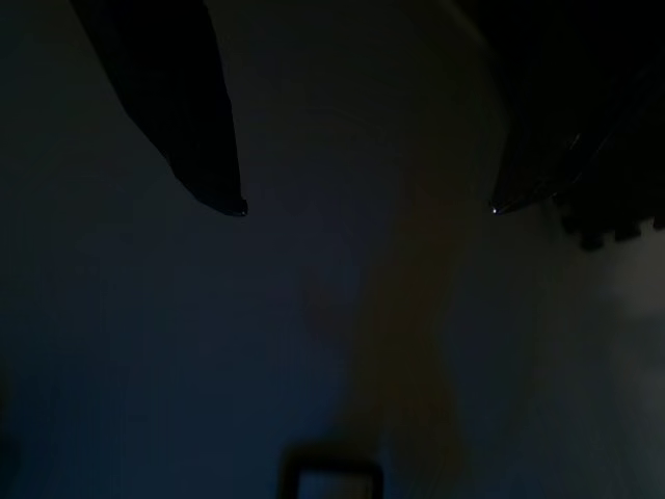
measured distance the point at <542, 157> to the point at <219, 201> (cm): 6.9
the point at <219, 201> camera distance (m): 0.093
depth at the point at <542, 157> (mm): 83
